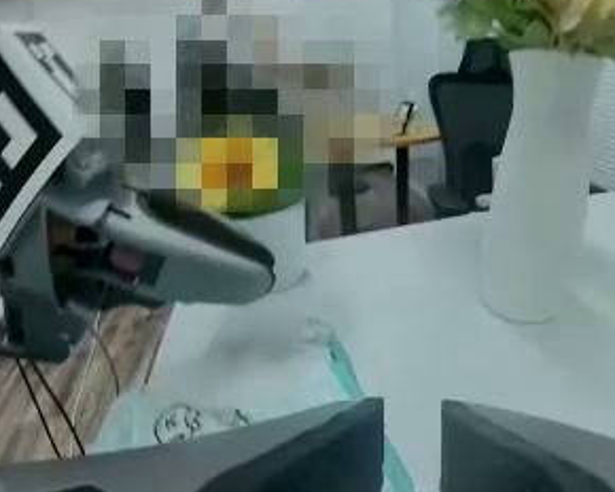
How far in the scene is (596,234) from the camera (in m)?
0.356

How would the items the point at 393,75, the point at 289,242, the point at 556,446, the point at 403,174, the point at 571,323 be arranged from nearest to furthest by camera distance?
1. the point at 556,446
2. the point at 571,323
3. the point at 289,242
4. the point at 403,174
5. the point at 393,75

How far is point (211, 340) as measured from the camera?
329 mm

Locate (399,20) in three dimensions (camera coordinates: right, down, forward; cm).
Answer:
(68.7, -201.7, 241.8)

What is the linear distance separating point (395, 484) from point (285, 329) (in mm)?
187

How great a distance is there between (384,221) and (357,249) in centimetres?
186.6

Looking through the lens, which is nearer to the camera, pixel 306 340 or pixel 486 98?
pixel 306 340

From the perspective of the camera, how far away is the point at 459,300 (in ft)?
0.996

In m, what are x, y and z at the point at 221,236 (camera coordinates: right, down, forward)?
(-0.056, -0.006, 0.219)

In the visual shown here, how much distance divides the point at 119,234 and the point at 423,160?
267.9 cm

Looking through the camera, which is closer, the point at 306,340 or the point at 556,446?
the point at 556,446

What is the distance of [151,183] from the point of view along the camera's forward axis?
0.699ft

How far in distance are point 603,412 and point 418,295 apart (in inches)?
8.24

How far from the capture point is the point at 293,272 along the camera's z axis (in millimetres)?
379

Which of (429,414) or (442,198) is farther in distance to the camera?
(442,198)

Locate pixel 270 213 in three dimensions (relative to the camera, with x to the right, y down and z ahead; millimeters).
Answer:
(-37, -32, 330)

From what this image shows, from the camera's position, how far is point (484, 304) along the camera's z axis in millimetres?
289

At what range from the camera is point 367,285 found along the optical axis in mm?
361

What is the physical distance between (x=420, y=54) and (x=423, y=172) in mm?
976

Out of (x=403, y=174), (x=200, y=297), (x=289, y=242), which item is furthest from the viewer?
(x=403, y=174)

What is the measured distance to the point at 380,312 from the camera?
316 mm

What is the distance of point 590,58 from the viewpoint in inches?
5.45

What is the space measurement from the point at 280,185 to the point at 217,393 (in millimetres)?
198
